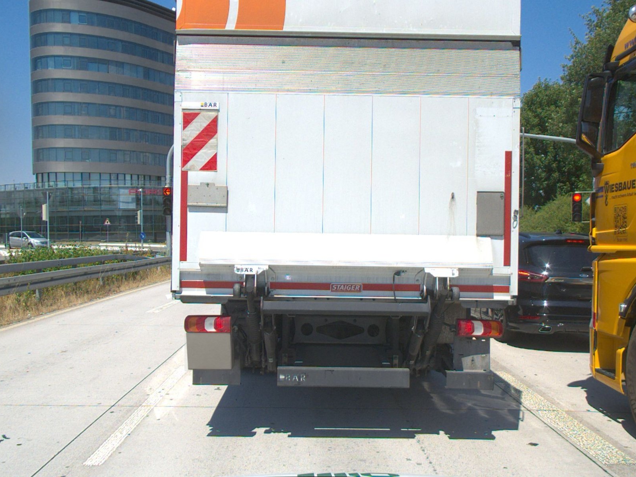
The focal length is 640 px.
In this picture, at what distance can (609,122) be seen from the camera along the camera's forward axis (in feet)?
19.3

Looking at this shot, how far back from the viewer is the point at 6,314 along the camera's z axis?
37.5 feet

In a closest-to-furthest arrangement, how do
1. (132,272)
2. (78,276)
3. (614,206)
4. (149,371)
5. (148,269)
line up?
(614,206) → (149,371) → (78,276) → (132,272) → (148,269)

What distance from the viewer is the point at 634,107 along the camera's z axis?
5.69 metres

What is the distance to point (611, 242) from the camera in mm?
5739

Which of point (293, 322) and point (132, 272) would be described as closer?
point (293, 322)

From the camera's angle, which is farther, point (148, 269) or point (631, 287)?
point (148, 269)

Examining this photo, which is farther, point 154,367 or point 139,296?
point 139,296

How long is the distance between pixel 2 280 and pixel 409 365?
9275 millimetres

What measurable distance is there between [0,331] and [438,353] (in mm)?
7754

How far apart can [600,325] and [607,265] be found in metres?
0.54

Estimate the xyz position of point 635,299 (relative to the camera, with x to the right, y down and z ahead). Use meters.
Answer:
(2.54, 0.47, 5.16)

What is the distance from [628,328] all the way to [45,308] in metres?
11.0

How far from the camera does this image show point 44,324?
10.8 meters

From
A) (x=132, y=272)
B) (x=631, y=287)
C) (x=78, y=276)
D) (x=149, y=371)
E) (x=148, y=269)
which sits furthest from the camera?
(x=148, y=269)

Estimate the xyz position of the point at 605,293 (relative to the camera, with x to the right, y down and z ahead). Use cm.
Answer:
(259, 47, 578)

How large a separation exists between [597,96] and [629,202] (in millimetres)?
990

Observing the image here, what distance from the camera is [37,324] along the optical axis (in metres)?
10.9

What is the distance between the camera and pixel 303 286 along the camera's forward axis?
4.68 meters

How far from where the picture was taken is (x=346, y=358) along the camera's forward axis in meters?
5.21

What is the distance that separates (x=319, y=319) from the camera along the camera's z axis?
5072 millimetres

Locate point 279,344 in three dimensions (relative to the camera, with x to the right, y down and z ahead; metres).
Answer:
(-0.29, 0.76, 4.83)

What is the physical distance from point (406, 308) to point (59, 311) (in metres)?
8.67
